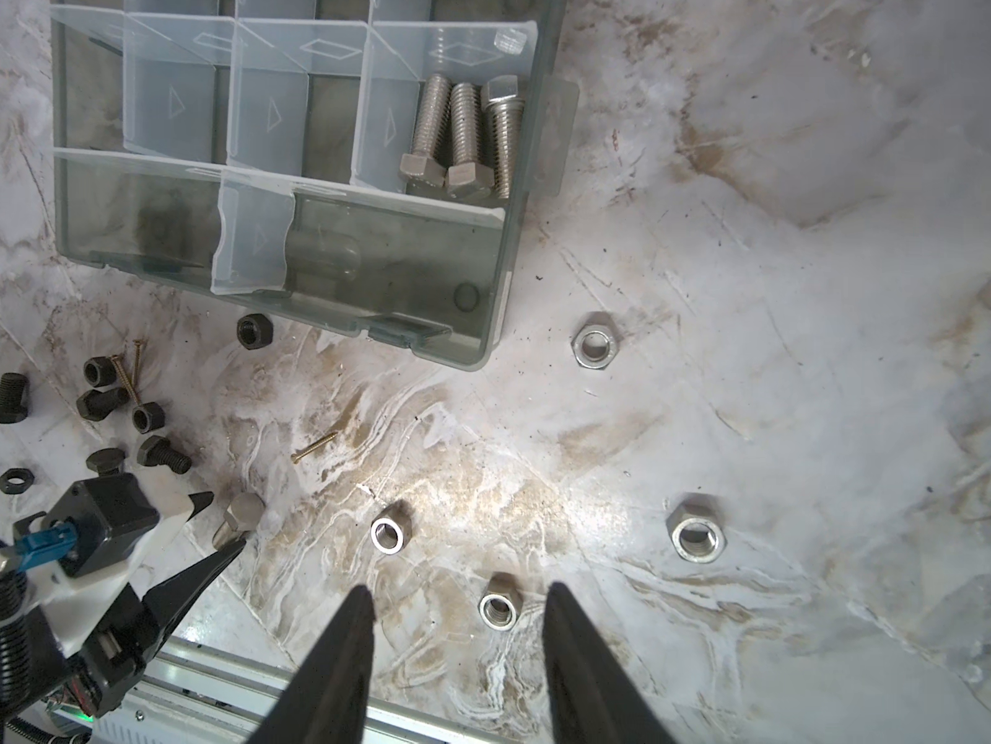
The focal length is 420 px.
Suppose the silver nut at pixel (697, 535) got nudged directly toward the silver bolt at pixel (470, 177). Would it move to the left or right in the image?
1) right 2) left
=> 2) left
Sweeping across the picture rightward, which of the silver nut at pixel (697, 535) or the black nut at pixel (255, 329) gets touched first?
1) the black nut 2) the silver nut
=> 1) the black nut
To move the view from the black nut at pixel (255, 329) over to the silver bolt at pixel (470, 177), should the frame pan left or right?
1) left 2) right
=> 2) right
